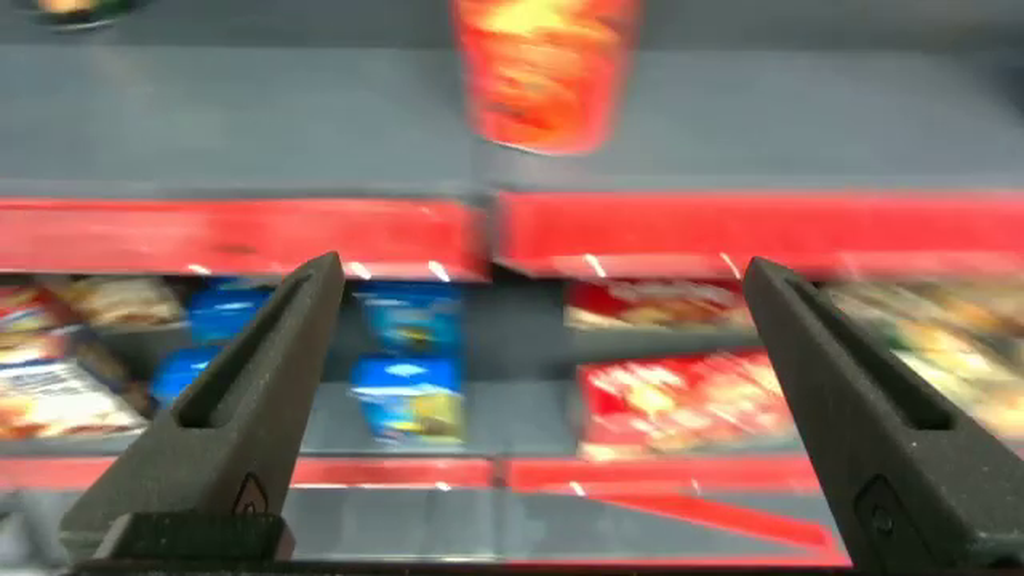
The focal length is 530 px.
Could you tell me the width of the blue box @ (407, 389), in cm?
Something like 9.6 cm.
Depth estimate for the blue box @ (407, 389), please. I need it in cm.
Approximately 49.0 cm.
